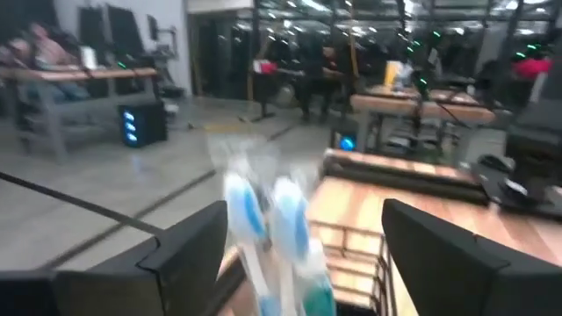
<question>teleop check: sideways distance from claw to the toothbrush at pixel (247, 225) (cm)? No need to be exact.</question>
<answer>Best guess: 3 cm left.</answer>
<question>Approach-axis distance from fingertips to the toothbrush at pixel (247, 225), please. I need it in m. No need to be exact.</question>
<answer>0.02 m or so.</answer>
